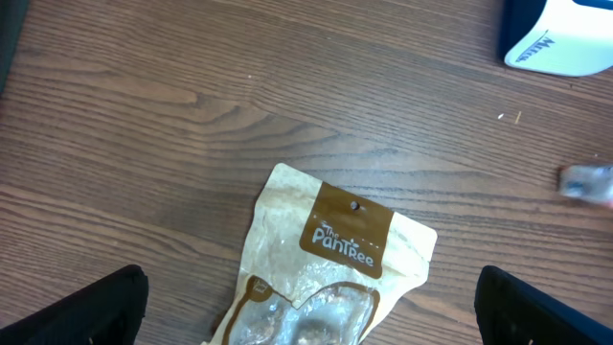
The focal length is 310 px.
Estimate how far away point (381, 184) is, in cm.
28.4
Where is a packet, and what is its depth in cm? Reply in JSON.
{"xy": [337, 253], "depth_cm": 26.7}
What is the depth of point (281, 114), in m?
0.285
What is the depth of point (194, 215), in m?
0.276
